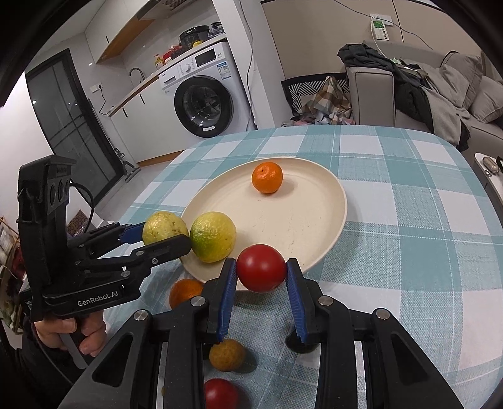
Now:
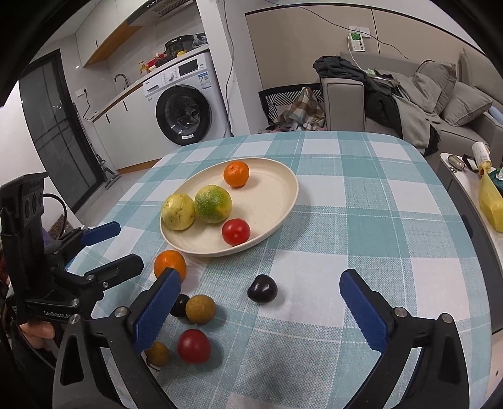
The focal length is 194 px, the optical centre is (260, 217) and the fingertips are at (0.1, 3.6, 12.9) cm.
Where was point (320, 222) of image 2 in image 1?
[371, 246]
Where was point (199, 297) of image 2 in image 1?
[224, 343]
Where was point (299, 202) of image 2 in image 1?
[344, 216]
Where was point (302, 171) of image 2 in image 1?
[343, 174]
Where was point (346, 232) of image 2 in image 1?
[399, 260]
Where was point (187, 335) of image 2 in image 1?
[212, 386]
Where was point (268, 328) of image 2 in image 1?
[306, 378]
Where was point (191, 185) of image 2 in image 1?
[215, 188]
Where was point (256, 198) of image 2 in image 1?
[292, 210]
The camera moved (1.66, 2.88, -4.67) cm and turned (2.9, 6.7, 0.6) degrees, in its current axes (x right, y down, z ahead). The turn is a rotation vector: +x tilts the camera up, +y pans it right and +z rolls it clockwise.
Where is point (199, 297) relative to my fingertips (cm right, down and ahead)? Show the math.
In image 1: (224, 343)
Lens distortion: too large to triangulate
Depth ≈ 15.5 cm
Right of the camera ≈ -5.5 cm
Down from the camera ≈ 7.1 cm
From the fingertips = (right, down, depth) - fingertips = (-5.5, 7.1, 15.5) - (0.1, 3.6, 12.9) = (-5.6, 3.5, 2.6) cm
Between the fingers? no
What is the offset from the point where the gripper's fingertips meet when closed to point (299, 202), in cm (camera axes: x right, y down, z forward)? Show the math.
In image 1: (344, 216)
Lens distortion: small
With the camera's turn undone = (344, 216) rotated by (-2.9, -6.7, -0.6) degrees = (318, 225)
Shift in y = 225 - 202 = 23 px
Pixels from centre = 225 - 217 = 8 px
Depth = (focal length · move down - pixels from centre · move ahead) / shift = (194 · 2.88 - 8 · (-4.67)) / 23 = (558.72 - (-37.36)) / 23 = 596.08 / 23 = 25.9 cm
Right of the camera = (x - centre x) · depth / focal length = (299 - 260) · 25.9 / 194 = 5.2 cm
Down from the camera = (y - centre y) · depth / focal length = (202 - 217) · 25.9 / 194 = -2.0 cm
From the fingertips = (right, down, depth) - fingertips = (5.2, -2.0, 25.9) - (0.1, 3.6, 12.9) = (5.1, -5.6, 13.0) cm
Between the fingers? no
